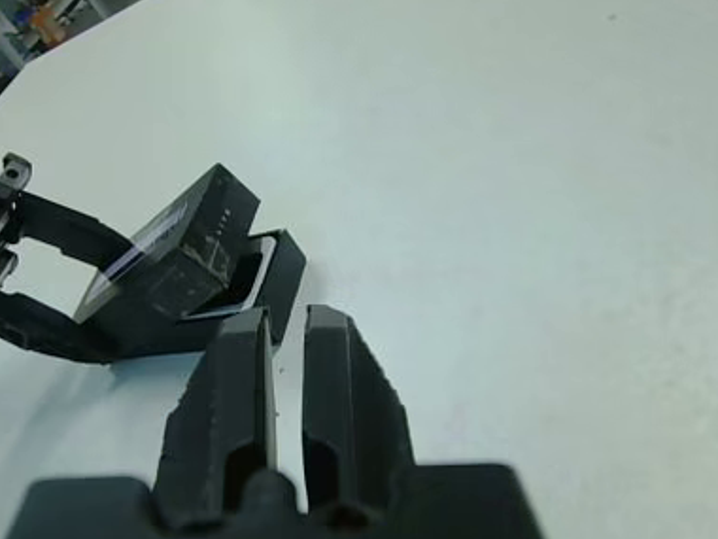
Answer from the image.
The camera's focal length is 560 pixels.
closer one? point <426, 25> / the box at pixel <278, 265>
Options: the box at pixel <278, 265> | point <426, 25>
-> the box at pixel <278, 265>
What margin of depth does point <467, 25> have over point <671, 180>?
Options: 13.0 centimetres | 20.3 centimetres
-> 13.0 centimetres
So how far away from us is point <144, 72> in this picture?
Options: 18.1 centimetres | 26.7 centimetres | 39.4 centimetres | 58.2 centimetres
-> 58.2 centimetres
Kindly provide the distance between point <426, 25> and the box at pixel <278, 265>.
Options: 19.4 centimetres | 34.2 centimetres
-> 19.4 centimetres
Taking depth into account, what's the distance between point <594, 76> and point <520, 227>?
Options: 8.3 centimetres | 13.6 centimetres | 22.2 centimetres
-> 8.3 centimetres
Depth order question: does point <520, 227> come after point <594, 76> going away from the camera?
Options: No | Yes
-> No
